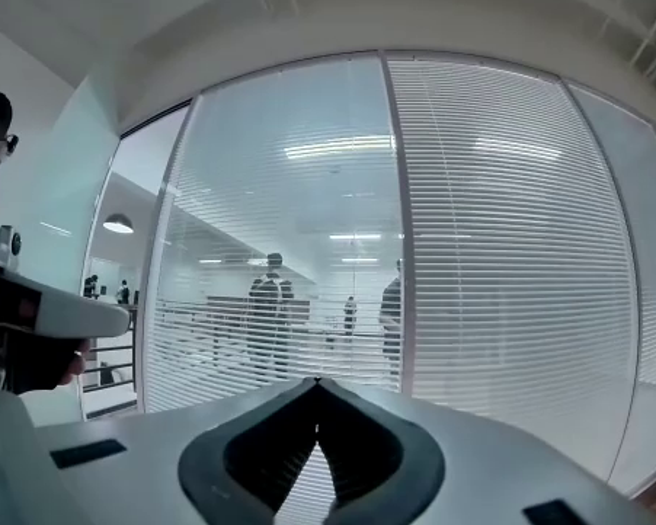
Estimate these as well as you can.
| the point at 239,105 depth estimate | 36.2 in |
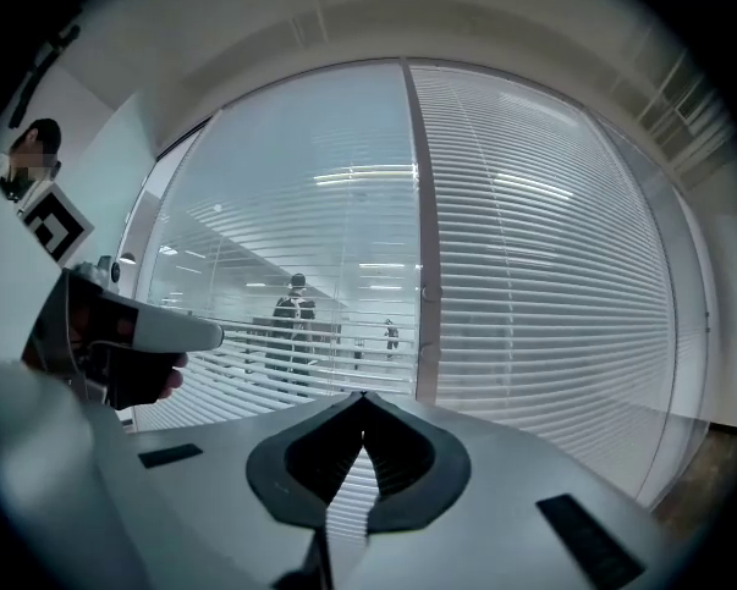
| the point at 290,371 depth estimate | 12.4 in |
